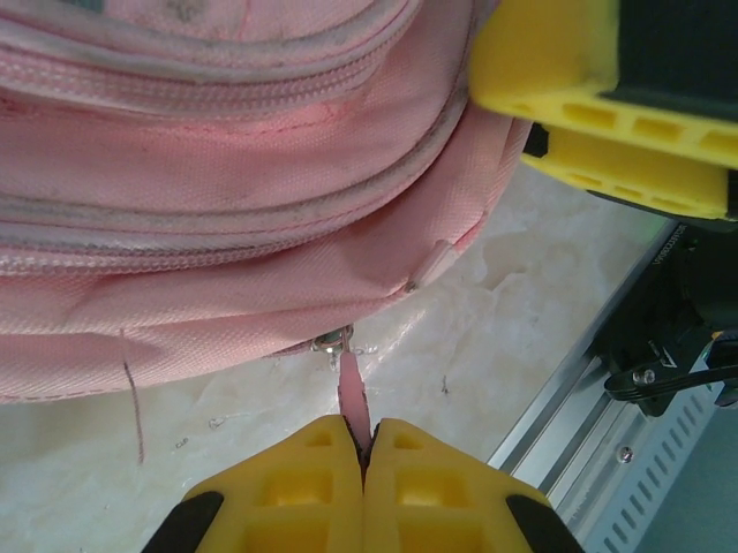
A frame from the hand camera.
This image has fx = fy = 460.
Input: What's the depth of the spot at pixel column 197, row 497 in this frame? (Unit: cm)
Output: Approximately 6.1 cm
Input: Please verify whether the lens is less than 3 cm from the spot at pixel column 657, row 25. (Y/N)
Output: N
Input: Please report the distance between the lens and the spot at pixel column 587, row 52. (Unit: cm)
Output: Approximately 7.0 cm
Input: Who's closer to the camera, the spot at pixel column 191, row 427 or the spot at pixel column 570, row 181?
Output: The spot at pixel column 570, row 181
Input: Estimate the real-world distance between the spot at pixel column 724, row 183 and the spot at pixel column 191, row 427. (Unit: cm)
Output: Approximately 20.1 cm
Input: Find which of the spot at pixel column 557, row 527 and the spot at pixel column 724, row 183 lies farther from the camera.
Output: The spot at pixel column 724, row 183
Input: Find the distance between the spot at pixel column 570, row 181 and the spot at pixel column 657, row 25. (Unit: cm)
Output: Approximately 7.2 cm
